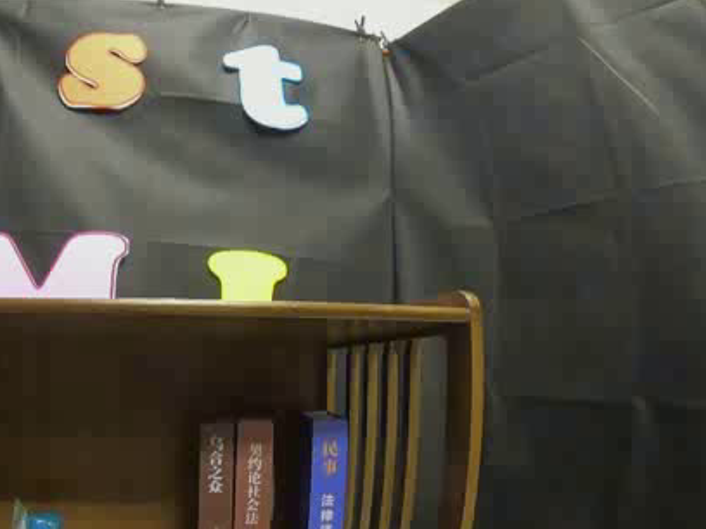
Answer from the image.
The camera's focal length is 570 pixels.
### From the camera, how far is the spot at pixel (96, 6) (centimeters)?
118.3 cm

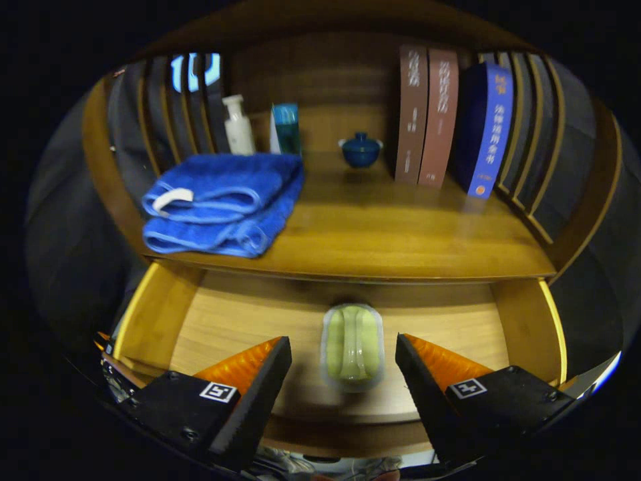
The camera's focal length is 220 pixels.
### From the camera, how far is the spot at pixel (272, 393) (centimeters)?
8.7 cm

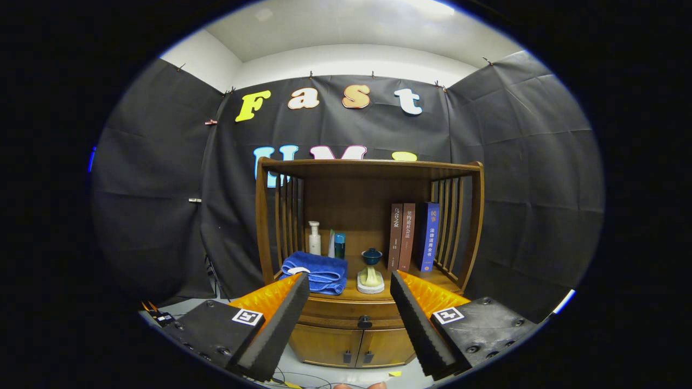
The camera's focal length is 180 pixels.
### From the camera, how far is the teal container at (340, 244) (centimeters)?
58.4 cm

